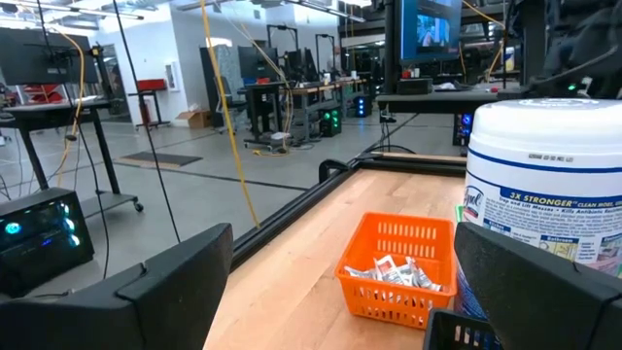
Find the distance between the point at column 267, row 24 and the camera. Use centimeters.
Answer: 467.1
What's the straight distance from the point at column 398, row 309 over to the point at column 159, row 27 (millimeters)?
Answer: 5605
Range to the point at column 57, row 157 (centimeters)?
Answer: 342.9
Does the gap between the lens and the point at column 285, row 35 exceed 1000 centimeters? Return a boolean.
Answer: false
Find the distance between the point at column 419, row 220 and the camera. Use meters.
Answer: 0.394
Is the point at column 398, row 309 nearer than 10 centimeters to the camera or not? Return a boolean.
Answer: false
